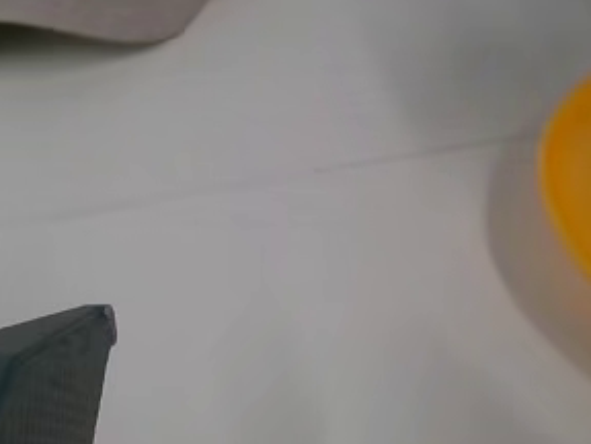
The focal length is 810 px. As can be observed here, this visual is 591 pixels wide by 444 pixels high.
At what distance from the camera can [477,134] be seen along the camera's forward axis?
30.9 cm

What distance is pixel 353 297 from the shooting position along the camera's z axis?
9.63 inches

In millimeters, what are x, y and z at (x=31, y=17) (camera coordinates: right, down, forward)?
(-121, -94, 382)

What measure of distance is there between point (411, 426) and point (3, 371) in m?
0.15

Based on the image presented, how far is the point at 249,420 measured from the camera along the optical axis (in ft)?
0.70

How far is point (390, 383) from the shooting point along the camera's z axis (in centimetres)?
21.6

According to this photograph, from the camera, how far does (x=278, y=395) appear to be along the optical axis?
217mm

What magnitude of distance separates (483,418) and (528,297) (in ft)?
0.16

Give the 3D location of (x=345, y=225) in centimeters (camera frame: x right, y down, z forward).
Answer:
(1.7, 0.1, 27.4)

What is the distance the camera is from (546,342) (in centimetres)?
22.0

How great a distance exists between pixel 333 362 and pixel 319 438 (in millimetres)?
26

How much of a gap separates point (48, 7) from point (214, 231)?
0.18 metres

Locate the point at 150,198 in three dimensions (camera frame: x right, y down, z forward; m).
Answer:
(-0.053, -0.008, 0.302)

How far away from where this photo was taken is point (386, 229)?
27.0cm

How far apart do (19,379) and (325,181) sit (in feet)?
0.74

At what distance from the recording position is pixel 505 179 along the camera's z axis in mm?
284

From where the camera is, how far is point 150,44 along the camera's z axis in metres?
0.41
